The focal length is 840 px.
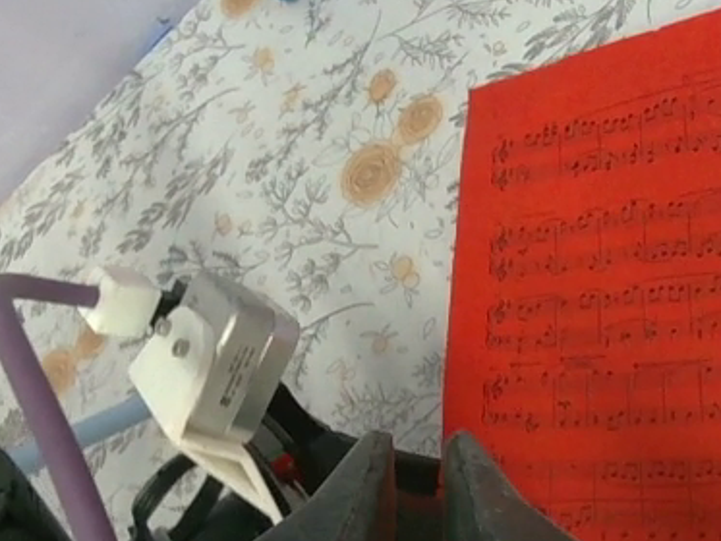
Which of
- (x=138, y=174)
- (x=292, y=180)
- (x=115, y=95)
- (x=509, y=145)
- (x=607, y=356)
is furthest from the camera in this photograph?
(x=115, y=95)

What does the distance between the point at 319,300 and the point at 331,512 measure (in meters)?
0.366

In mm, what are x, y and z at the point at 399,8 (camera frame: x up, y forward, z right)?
(154, 511, 24)

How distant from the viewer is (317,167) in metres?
0.502

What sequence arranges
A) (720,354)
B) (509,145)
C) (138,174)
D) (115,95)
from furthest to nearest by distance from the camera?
(115,95) → (138,174) → (509,145) → (720,354)

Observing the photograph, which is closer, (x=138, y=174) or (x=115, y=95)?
(x=138, y=174)

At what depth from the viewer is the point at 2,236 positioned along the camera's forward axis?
0.664 meters

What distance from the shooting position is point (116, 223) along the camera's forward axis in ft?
1.937

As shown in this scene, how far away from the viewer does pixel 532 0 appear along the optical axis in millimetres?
457

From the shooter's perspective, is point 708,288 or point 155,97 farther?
point 155,97

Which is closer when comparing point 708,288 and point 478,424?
point 708,288

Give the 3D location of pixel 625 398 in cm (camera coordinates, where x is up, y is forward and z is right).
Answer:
(-5.5, 34.8, 11.4)

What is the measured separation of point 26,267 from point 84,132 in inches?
4.31

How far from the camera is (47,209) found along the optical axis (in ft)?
2.105

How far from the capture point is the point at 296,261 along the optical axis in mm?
485

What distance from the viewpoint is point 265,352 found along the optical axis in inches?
10.01

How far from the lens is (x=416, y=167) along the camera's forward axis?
1.512 ft

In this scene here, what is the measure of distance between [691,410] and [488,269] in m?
0.122

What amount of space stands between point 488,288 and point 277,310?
17.3 cm

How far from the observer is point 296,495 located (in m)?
0.269

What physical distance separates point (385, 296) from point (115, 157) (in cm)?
27.4

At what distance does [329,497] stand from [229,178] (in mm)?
451

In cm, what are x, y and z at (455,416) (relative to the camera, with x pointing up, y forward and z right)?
(-6.9, 38.9, 4.5)
